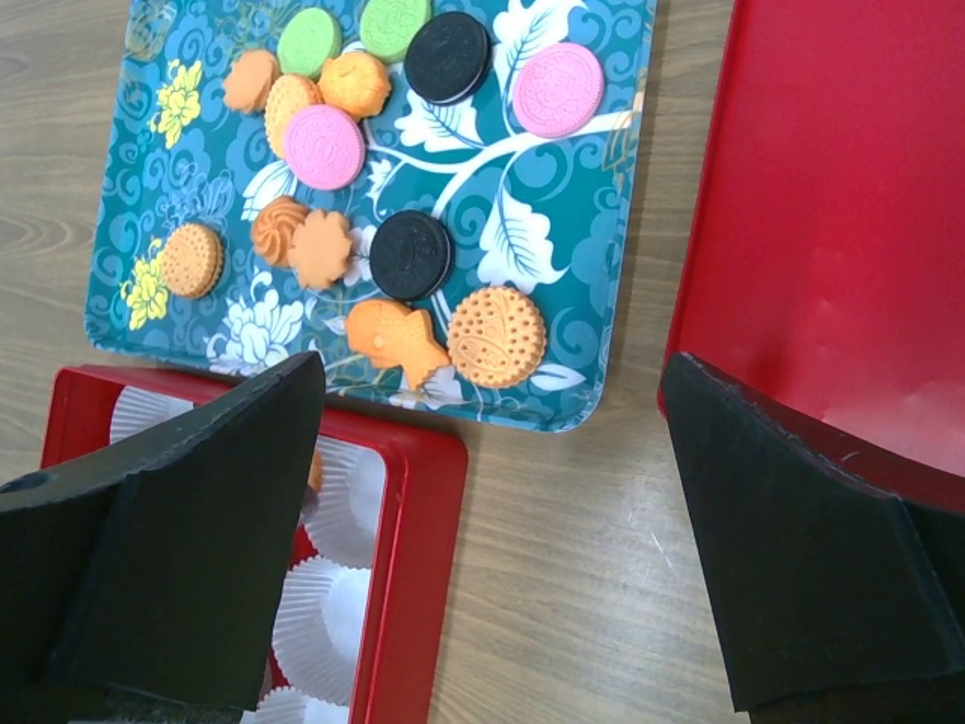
Q1. Suppose the round orange cookie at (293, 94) was the goal and the gripper had been traveling to the right as the camera sees it. Has it stopped short or overshot?
Options: stopped short | overshot
A1. overshot

Q2. Which way, left or right, should the robot turn its wrist to bring the round orange cookie to the middle of the picture?
Options: left | right
A2. left

